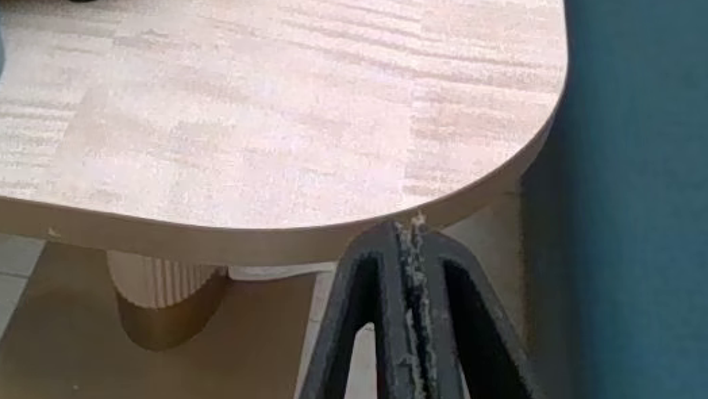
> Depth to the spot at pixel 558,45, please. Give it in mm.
Estimated at 420mm.
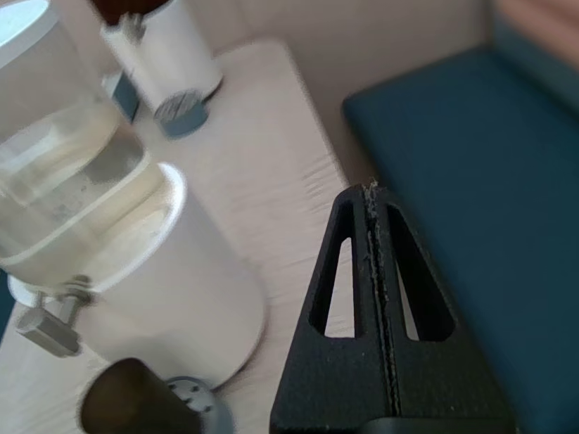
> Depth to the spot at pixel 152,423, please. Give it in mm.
Estimated at 434mm.
